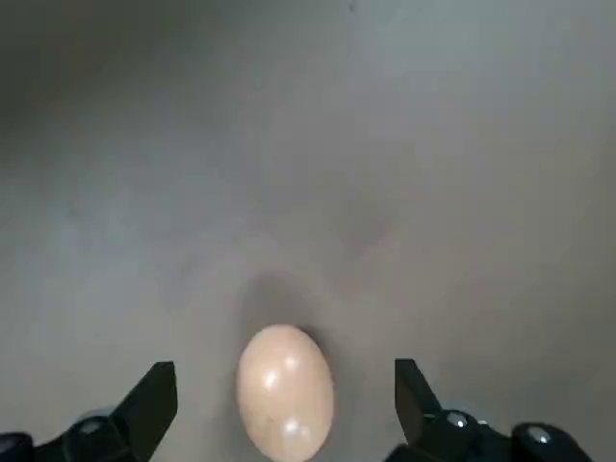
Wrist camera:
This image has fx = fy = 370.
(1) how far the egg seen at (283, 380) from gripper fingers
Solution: 0.01 metres.
